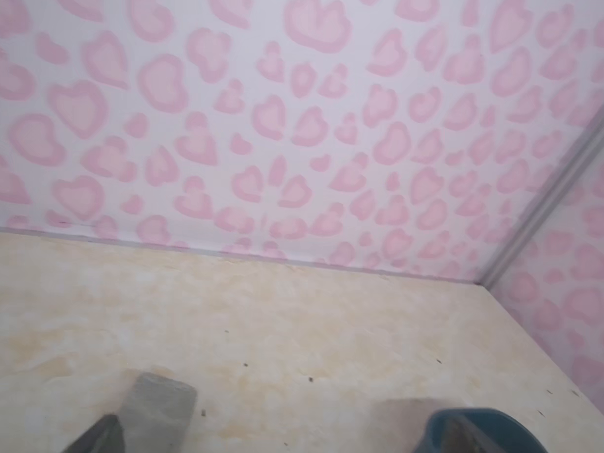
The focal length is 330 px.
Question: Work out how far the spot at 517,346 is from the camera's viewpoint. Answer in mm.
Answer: Roughly 664 mm from the viewpoint.

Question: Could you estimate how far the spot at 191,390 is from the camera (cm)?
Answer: Roughly 33.5 cm from the viewpoint.

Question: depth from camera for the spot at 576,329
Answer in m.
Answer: The camera is 0.692 m from the spot at 576,329.

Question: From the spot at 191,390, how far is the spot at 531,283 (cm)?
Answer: Best guess: 77.8 cm.

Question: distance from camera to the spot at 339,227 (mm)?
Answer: Maybe 674 mm.

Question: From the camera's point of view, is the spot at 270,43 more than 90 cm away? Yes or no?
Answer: No

